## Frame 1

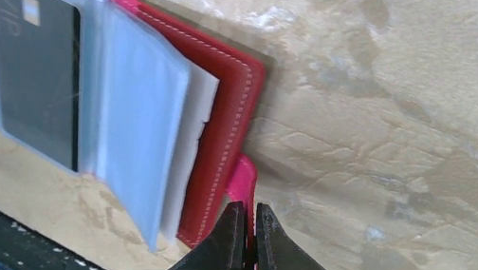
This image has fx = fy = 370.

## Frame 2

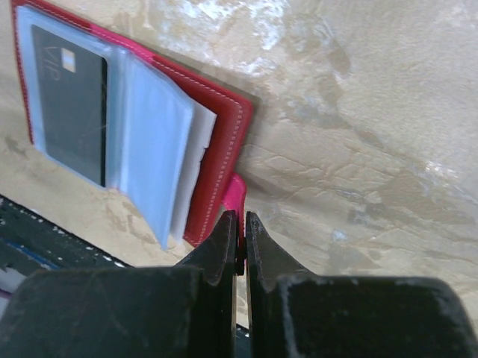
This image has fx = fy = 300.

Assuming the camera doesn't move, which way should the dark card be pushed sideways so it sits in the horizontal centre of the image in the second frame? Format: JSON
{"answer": "right"}

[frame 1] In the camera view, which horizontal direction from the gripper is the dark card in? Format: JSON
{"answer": "left"}

